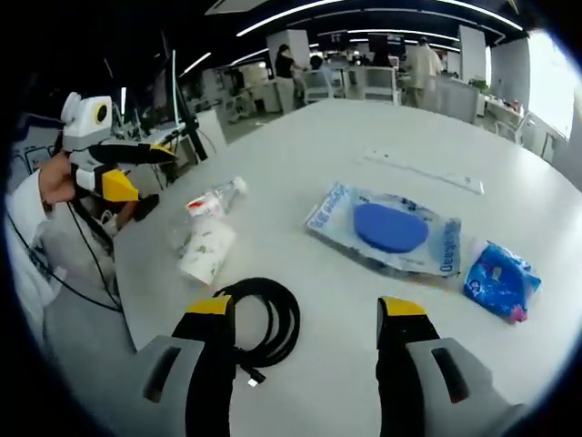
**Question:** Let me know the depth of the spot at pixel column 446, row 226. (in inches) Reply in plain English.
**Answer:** The distance between the lens and the spot at pixel column 446, row 226 is 8.3 in.

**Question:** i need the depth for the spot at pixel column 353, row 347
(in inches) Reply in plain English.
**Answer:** Measured from the camera, the spot at pixel column 353, row 347 is 5.9 in away.

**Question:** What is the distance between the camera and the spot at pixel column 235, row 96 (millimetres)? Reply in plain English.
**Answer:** The spot at pixel column 235, row 96 lies at roughly 4033 mm from the camera.

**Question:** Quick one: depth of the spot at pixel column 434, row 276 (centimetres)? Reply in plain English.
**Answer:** Relative to the camera, the spot at pixel column 434, row 276 sits at a depth of 17.1 cm.

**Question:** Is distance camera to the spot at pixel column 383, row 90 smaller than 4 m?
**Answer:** Yes

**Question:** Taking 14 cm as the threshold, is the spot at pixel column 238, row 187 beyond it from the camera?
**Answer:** Yes

